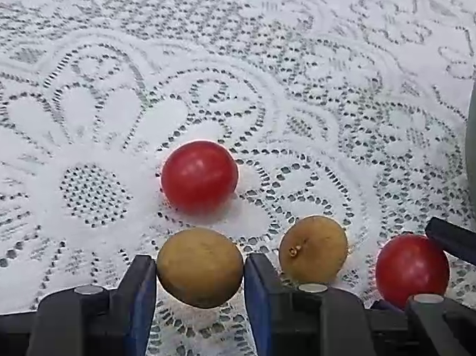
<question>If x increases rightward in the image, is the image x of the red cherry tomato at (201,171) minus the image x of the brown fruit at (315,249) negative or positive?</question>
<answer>negative</answer>
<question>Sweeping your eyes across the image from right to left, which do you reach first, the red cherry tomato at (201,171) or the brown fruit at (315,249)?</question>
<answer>the brown fruit</answer>
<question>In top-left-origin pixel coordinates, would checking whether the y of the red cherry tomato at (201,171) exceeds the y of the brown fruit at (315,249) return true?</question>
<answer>no</answer>
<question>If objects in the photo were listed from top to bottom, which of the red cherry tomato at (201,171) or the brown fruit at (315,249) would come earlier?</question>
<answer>the red cherry tomato</answer>
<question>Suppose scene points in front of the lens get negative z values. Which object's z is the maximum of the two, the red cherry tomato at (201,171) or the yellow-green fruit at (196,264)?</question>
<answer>the yellow-green fruit</answer>
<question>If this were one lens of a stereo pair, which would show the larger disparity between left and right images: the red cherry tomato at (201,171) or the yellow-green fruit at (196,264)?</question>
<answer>the yellow-green fruit</answer>
